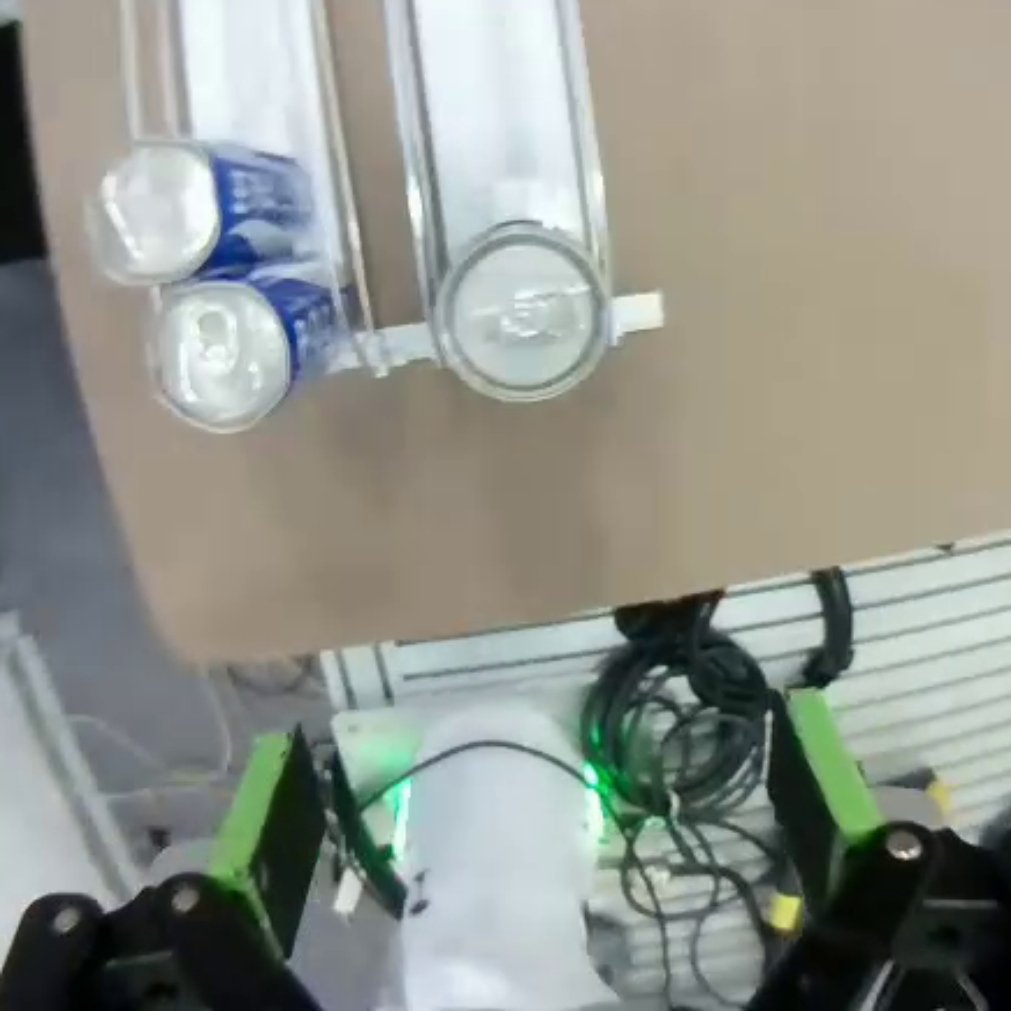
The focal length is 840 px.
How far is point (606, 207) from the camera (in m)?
0.39
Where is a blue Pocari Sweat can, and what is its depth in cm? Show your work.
Position in the image: (239, 339)
Endpoints: (229, 271), (265, 415)
Span in the image = sqrt((265 - 229)**2 + (415 - 271)**2) = 148 px
Actual span ~ 5.0 cm
Depth = focal length * actual span / span in the image = 840 * 5.0 / 148 = 28.4 cm
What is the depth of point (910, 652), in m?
0.62
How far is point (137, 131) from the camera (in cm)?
36.7
